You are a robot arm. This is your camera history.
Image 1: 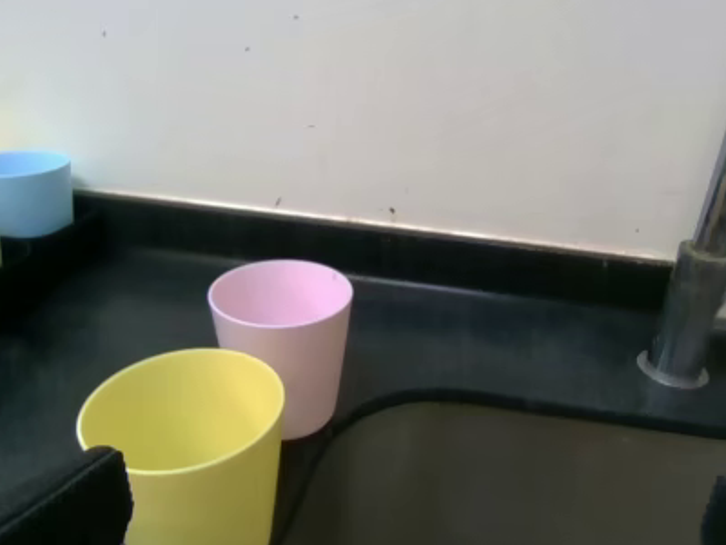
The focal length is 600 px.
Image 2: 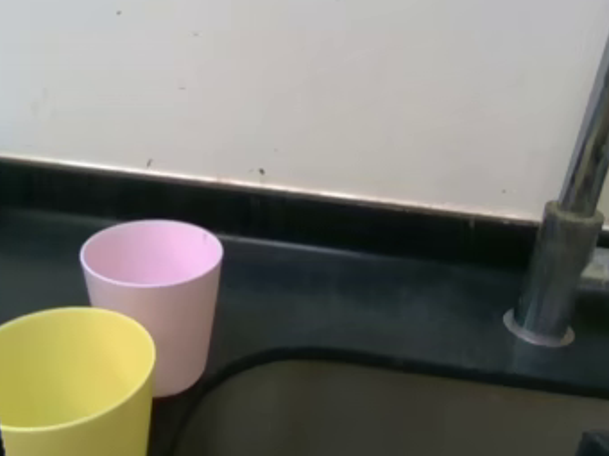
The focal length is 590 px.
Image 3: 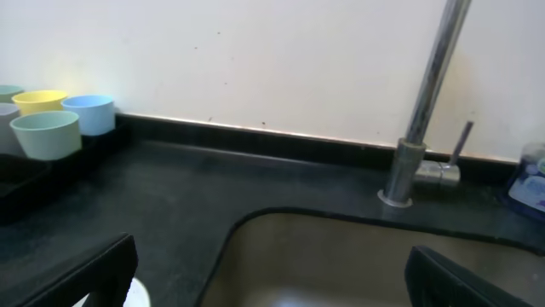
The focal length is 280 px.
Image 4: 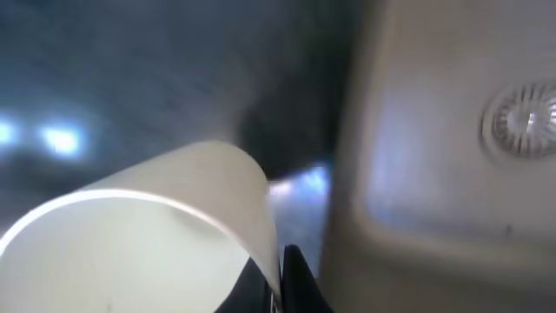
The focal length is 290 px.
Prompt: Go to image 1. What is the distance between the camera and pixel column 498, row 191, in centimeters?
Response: That's 48.1 centimetres.

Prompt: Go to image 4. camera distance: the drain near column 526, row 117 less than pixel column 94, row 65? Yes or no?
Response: yes

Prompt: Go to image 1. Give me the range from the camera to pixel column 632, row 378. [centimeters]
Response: Depth: 39.9 centimetres.

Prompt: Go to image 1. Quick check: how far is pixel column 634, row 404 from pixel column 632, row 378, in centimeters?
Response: Looks like 3.0 centimetres.

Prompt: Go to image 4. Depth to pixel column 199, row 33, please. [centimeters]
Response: I'd estimate 17.0 centimetres.

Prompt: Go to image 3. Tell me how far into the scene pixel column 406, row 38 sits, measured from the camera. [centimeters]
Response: I'd estimate 41.6 centimetres.

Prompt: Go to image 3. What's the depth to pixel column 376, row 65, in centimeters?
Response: It's 43.8 centimetres away.

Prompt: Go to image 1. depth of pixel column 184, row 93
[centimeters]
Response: I'd say 50.5 centimetres.

